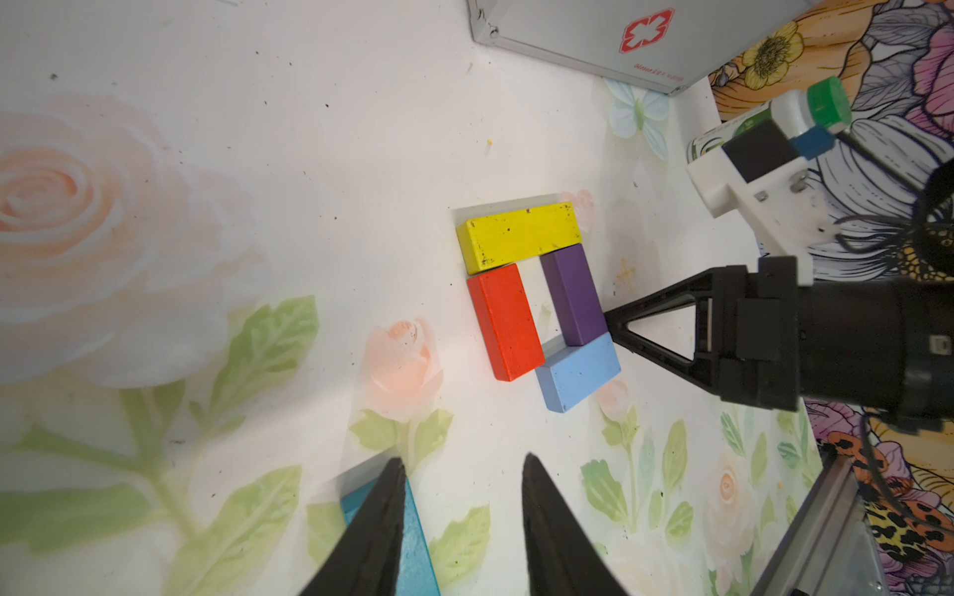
Give the along-axis distance from the fingertip plane to the orange block at pixel <515, 350>. (Unit: centimeters)
9.5 centimetres
Please state the horizontal and vertical adjustment that aligns the gripper's axis with the yellow block at pixel <505, 239>. (Unit: centimeters)
Right: 2.3 centimetres / up: 2.2 centimetres
What's the camera's distance to the purple block at pixel <571, 284> (centimeters)?
22.3 centimetres
